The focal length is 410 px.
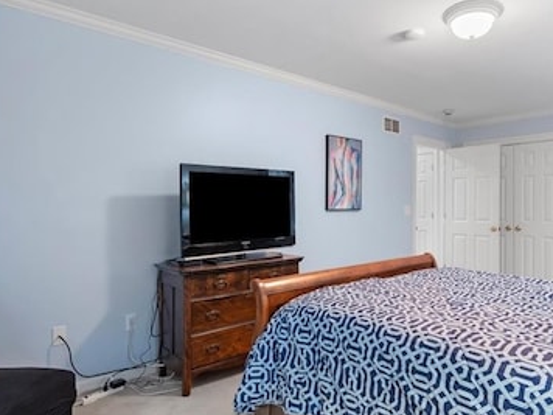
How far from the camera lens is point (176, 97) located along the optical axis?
3073 mm

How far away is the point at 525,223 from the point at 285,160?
3232 mm

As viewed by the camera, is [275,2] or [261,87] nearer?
[275,2]

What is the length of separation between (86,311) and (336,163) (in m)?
2.42

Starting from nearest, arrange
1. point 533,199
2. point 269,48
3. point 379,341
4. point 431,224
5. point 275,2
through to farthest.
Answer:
point 379,341
point 275,2
point 269,48
point 533,199
point 431,224

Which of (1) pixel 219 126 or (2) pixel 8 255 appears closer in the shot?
(2) pixel 8 255

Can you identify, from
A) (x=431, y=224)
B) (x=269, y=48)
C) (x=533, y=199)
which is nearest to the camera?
(x=269, y=48)

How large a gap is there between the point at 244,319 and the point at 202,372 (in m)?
0.42

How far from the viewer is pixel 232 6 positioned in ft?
8.04

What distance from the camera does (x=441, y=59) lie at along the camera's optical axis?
3.08 metres

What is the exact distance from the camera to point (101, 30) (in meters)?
2.78

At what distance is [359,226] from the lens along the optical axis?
13.8 feet

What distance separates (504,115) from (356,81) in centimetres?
231

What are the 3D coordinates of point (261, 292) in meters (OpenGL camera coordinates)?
(-0.05, -0.39, -1.90)

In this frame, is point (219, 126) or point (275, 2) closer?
point (275, 2)

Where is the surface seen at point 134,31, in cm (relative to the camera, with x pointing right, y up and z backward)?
(-92, 118, -287)

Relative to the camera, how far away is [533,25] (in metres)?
2.40

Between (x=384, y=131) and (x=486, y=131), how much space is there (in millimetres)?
1658

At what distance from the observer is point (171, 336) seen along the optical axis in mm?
2875

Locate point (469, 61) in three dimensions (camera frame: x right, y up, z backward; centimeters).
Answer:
(157, 118, -309)

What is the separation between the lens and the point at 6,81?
2.52 m

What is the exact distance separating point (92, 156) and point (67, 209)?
36cm

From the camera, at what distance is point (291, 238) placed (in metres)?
3.27
